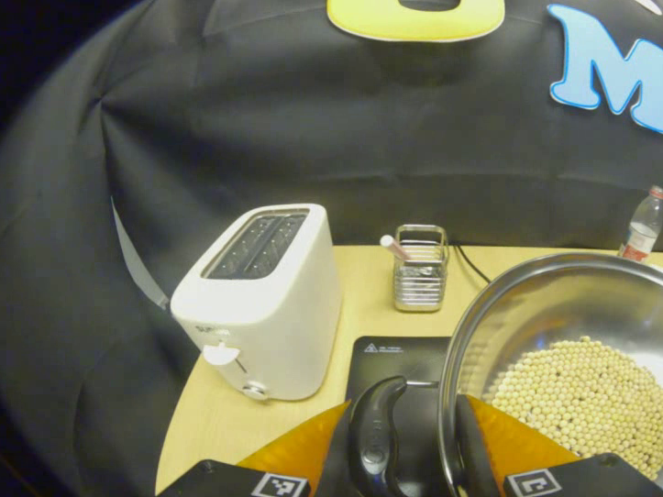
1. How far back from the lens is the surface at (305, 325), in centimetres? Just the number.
30.3
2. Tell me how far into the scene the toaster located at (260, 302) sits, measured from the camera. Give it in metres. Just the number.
0.249
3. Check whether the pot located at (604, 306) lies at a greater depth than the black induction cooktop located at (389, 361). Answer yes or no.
No
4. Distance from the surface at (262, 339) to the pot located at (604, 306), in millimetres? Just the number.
308
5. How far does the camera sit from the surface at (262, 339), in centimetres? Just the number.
24.8
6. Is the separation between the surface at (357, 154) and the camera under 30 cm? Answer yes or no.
No
